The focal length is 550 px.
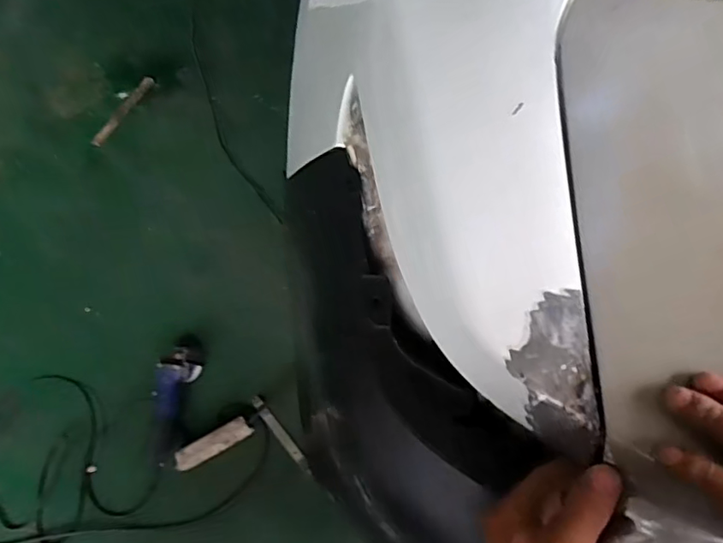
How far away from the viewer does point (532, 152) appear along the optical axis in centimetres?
40.9

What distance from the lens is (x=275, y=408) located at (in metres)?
1.41

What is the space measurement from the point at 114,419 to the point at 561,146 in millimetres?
1319

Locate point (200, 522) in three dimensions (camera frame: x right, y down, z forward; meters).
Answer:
(-0.364, 0.568, 1.225)

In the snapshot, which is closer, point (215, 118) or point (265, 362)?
point (265, 362)

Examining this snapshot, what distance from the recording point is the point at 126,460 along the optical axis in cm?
135.1

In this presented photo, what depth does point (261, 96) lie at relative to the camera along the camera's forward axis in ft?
6.43

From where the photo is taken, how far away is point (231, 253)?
1.59 m

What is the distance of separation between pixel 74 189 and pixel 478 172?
164.5 centimetres

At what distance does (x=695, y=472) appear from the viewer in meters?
0.30

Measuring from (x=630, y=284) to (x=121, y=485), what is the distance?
132.7cm

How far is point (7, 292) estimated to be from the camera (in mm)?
1433

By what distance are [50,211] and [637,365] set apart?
172.5 cm

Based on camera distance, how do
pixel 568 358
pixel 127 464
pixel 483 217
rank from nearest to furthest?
pixel 568 358
pixel 483 217
pixel 127 464

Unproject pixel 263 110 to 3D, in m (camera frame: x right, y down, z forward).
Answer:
(-0.347, -0.565, 1.919)

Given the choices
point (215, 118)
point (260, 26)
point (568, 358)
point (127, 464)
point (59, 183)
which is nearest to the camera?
point (568, 358)

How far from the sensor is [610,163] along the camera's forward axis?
1.261 feet

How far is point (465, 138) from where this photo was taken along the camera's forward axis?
1.425 ft

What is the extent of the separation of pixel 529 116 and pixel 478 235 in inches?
3.93

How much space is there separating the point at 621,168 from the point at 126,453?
4.438 ft

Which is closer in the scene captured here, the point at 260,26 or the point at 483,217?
the point at 483,217

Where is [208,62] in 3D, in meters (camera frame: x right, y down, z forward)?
(-0.590, -0.805, 2.084)

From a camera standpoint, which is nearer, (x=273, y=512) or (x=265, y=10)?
(x=273, y=512)
